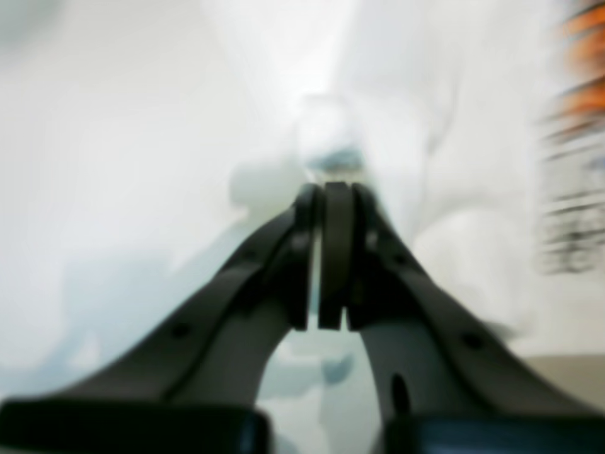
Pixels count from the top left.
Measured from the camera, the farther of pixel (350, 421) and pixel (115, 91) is pixel (350, 421).
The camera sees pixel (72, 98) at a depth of 0.150 m.
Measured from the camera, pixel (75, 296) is 0.162 m away.
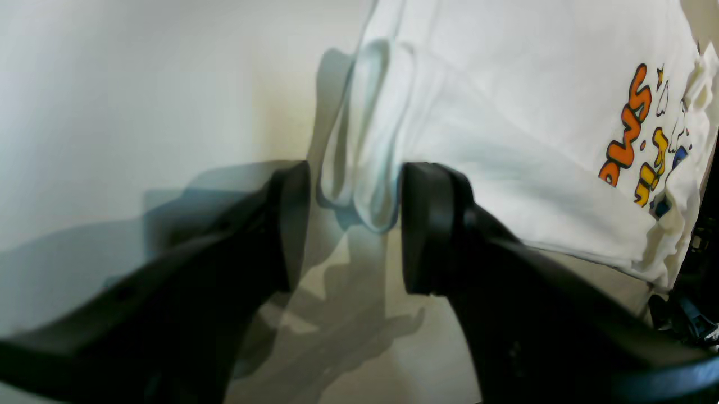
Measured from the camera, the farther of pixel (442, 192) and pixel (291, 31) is pixel (291, 31).
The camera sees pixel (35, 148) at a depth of 0.080 m.
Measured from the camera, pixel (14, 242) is 0.083 m away.
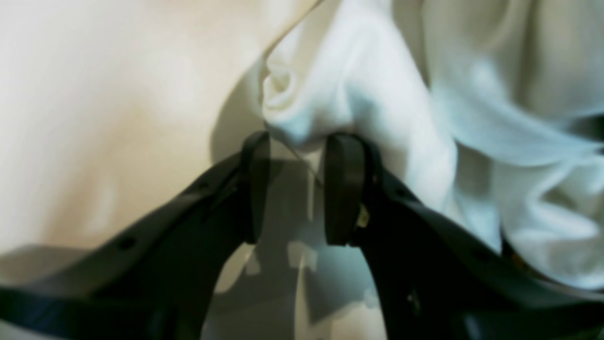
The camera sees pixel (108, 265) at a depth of 0.053 m.
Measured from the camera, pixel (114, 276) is 0.050 m away.
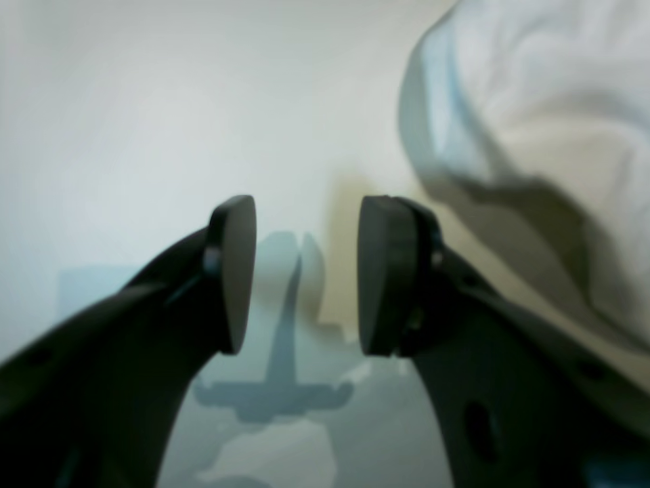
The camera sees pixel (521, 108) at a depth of 0.176 m.
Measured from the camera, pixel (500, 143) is 0.177 m away.
